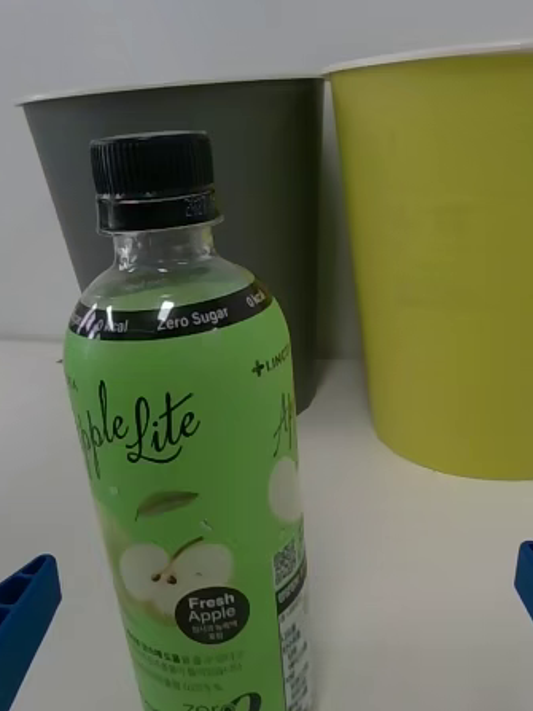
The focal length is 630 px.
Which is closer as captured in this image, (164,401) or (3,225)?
(164,401)

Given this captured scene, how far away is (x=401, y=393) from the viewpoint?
0.376 metres

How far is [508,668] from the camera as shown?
0.238 meters

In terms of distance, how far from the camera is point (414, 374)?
361 mm

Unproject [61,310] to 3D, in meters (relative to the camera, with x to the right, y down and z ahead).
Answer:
(-0.214, -0.046, 0.664)

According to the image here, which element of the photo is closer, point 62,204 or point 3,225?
point 62,204

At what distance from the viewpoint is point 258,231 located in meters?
0.388

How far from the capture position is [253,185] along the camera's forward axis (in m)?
0.373

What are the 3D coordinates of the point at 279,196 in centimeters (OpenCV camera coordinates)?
(0.8, -9.8, 39.2)

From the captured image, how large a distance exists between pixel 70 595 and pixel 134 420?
0.191 meters

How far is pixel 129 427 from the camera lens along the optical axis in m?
0.153

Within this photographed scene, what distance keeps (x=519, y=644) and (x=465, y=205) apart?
0.199 metres

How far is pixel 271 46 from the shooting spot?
0.493 metres

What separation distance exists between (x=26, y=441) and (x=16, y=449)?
0.044 feet

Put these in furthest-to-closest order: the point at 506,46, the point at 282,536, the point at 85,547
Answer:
the point at 85,547 > the point at 506,46 > the point at 282,536

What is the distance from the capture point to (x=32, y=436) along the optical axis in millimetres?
471

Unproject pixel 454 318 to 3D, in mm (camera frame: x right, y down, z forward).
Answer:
(99, -19, 329)

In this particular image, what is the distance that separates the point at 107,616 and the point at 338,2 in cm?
43.8

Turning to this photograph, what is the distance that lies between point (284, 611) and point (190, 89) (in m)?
0.268

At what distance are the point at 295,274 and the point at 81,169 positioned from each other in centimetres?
14.9

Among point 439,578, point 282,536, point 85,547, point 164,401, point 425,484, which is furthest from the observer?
point 425,484

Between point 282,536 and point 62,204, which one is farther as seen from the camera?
point 62,204

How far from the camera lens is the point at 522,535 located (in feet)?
1.030
